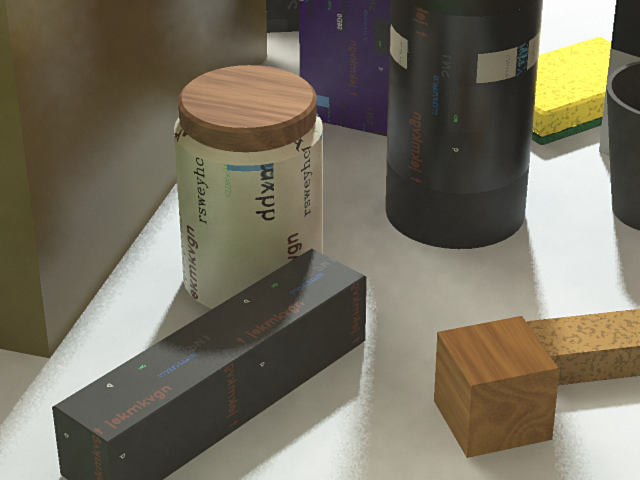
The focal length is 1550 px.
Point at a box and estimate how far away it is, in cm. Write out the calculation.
Pixel: (212, 373)
Edges: (60, 472), (365, 285)
Size in the image = sqrt((365 - 60)^2 + (472 - 285)^2) = 358 px
Physical size ≈ 19.2 cm
Distance from the camera = focal length * physical size / size in the image = 1550 * 19.2 / 358 = 83.1 cm
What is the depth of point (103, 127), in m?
0.872
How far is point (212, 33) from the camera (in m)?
1.026
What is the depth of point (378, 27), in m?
1.012
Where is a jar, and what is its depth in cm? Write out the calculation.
Pixel: (246, 177)
Edges: (244, 65), (257, 280)
Size in the image = sqrt((257 - 244)^2 + (280 - 65)^2) = 215 px
Physical size ≈ 12.1 cm
Distance from the camera = focal length * physical size / size in the image = 1550 * 12.1 / 215 = 87.2 cm
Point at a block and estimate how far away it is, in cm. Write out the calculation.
Pixel: (495, 386)
Edges: (485, 323), (508, 448)
Size in the image = sqrt((508 - 485)^2 + (448 - 323)^2) = 127 px
Physical size ≈ 6.5 cm
Distance from the camera = focal length * physical size / size in the image = 1550 * 6.5 / 127 = 79.3 cm
